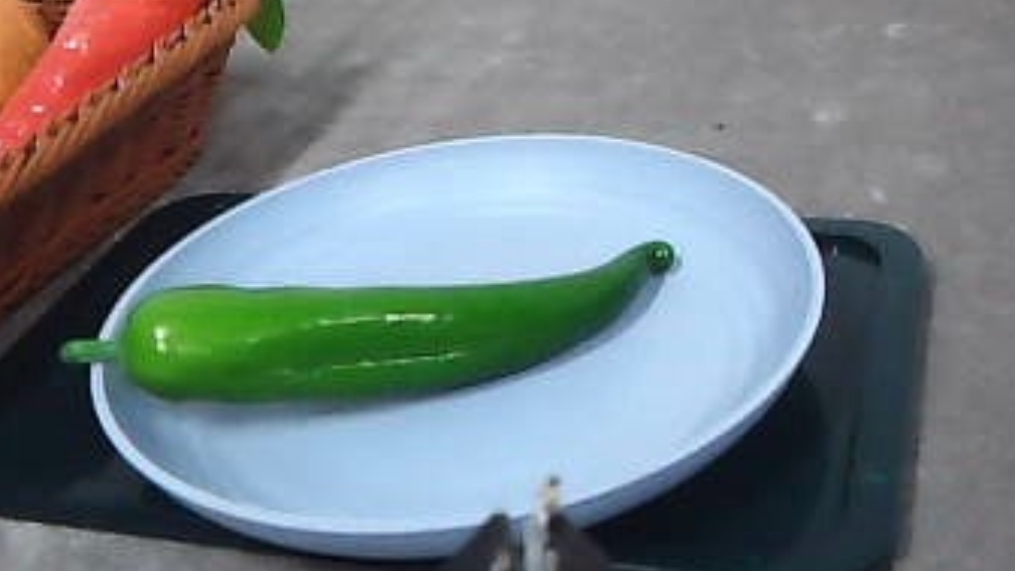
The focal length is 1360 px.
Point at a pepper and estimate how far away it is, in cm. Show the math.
Pixel: (209, 342)
Edges: (65, 362), (627, 307)
Apparent size = √((627 − 65)² + (362 − 307)²) = 565 px
Real size ≈ 15.4 cm
Depth = focal length × real size / apparent size = 1360 × 15.4 / 565 = 37.1 cm
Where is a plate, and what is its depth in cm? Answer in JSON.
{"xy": [364, 478], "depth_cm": 34.6}
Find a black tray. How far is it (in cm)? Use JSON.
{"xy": [786, 524], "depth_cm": 31.7}
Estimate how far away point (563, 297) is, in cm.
37.9
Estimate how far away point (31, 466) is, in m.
0.372
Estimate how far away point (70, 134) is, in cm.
41.8
